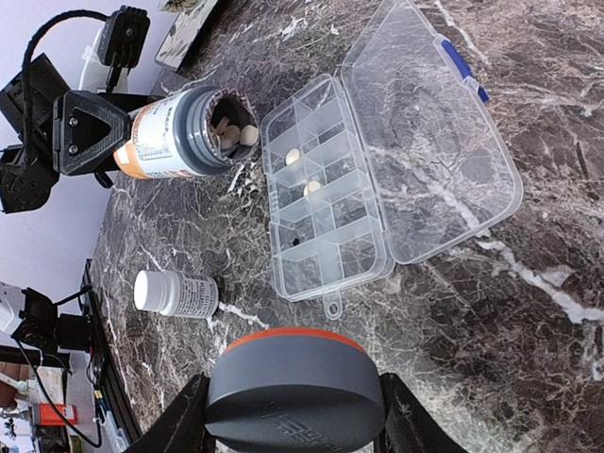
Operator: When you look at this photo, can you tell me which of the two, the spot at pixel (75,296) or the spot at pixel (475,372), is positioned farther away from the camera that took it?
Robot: The spot at pixel (75,296).
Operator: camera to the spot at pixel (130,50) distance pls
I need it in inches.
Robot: 8.8 inches.
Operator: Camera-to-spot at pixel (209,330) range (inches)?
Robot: 9.5 inches.
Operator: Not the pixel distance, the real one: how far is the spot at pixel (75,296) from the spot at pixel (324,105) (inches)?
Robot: 20.9 inches.
